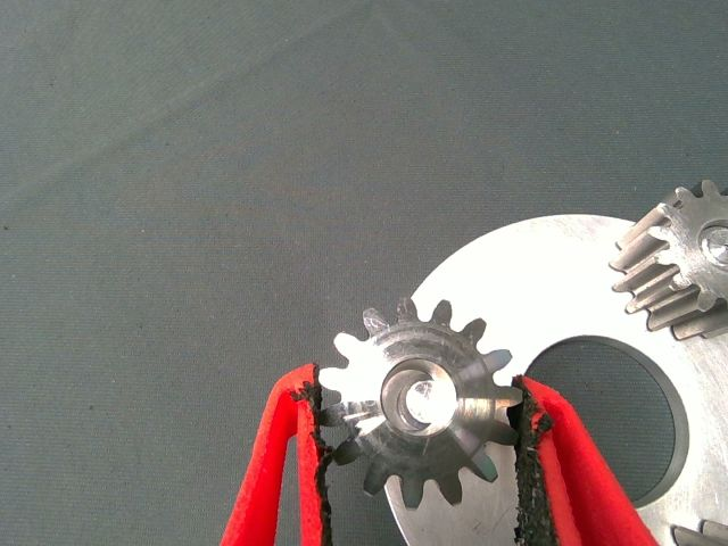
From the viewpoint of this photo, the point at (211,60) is 19.1 centimeters away.
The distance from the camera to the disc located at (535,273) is 14.4 centimeters.
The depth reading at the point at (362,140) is 17.4 centimeters.
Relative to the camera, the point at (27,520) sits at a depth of 13.7 centimeters.
